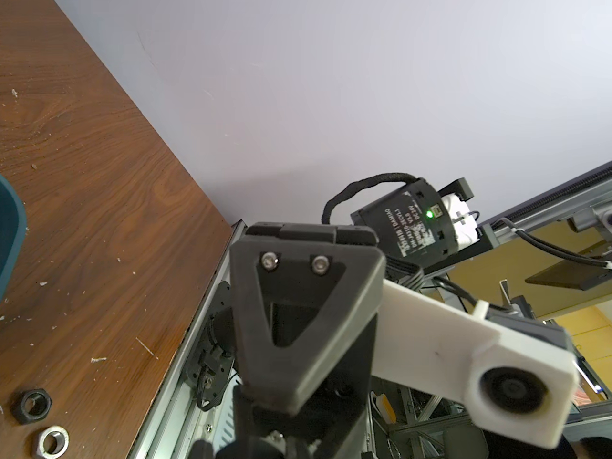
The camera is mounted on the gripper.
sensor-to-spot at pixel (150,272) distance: 0.407 m
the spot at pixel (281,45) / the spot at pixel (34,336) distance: 0.518 m
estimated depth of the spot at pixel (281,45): 0.554 m
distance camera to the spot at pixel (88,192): 0.378 m
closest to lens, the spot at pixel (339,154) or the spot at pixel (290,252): the spot at pixel (290,252)
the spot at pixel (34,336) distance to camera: 0.245 m
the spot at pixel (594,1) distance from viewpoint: 0.532 m
